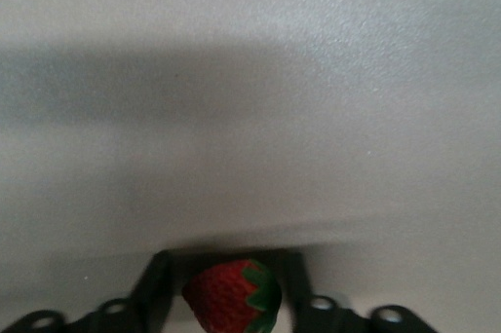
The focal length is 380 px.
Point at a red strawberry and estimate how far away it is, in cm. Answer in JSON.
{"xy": [233, 298], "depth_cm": 13.7}
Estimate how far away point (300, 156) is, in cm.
14.9
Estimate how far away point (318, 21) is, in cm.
14.0
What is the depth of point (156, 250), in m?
0.154
